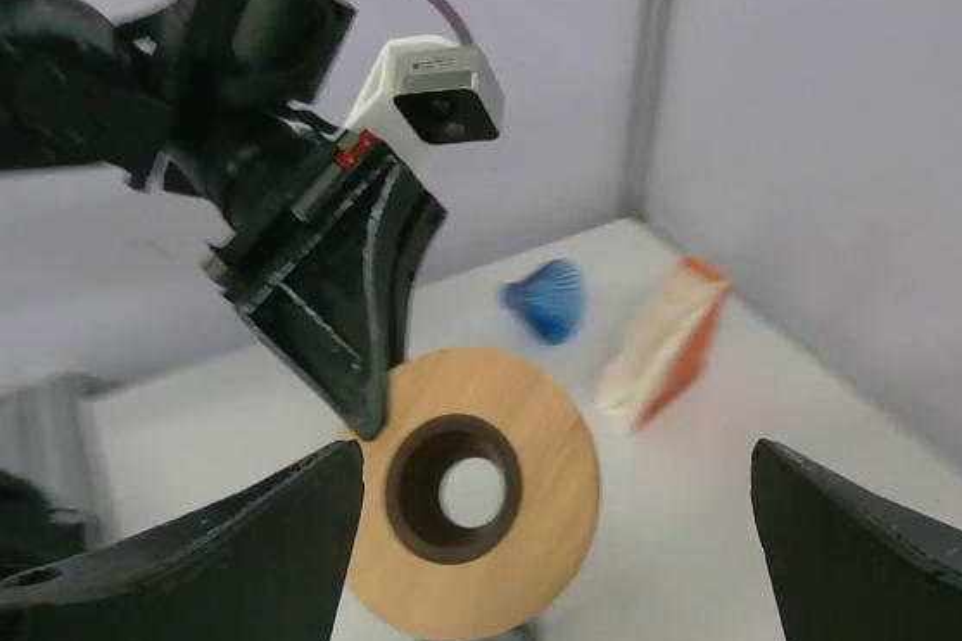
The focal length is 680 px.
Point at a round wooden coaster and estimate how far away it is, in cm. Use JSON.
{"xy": [443, 581], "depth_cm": 26.7}
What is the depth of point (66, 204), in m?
0.609
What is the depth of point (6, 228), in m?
0.596
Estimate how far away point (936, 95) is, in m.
0.569
